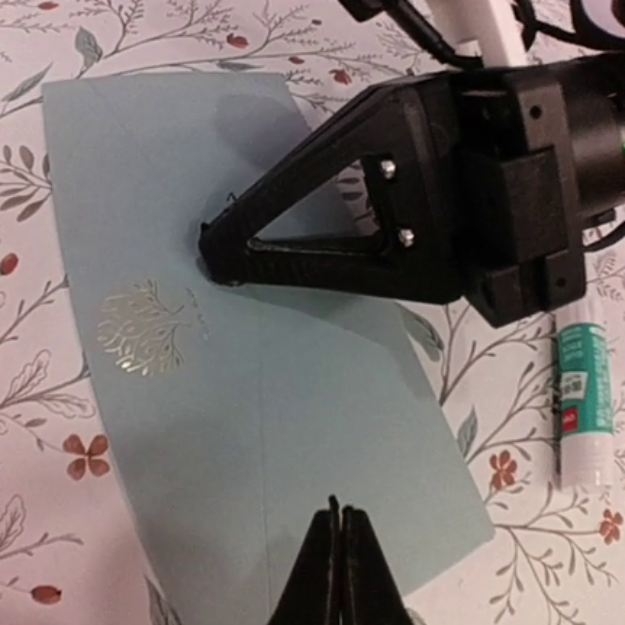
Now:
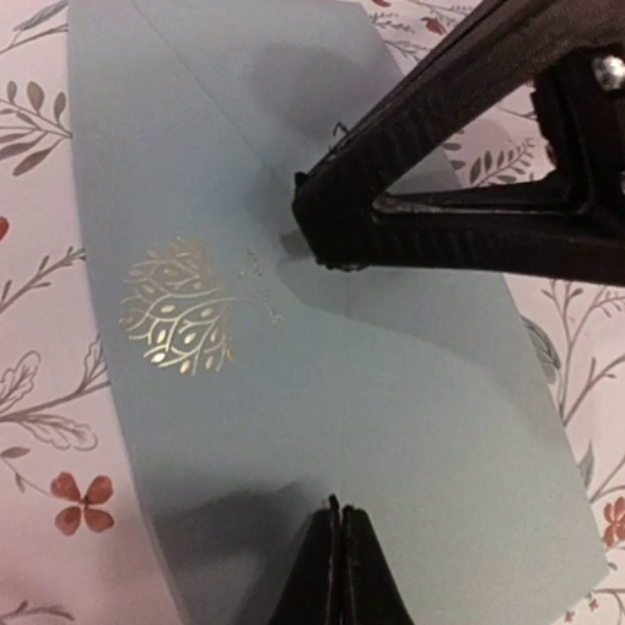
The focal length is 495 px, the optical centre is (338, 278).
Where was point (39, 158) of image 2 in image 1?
[36, 208]
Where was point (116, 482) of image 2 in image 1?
[110, 438]
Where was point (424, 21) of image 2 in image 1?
[332, 73]
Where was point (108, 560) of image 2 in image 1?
[106, 496]
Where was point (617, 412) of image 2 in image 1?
[497, 383]
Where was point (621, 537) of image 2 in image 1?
[508, 482]
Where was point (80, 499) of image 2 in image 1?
[85, 453]
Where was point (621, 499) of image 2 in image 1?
[505, 452]
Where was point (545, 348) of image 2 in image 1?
[430, 334]
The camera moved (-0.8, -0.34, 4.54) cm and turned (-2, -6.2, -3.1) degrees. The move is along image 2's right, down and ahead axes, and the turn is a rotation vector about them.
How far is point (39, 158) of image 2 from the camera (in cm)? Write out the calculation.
Same point in image 1: (36, 208)
Lens distortion: too large to triangulate
Depth ≈ 10.8 cm
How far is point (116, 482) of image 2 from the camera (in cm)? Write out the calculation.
Same point in image 1: (110, 438)
Lens distortion: too large to triangulate
Depth ≈ 8.7 cm
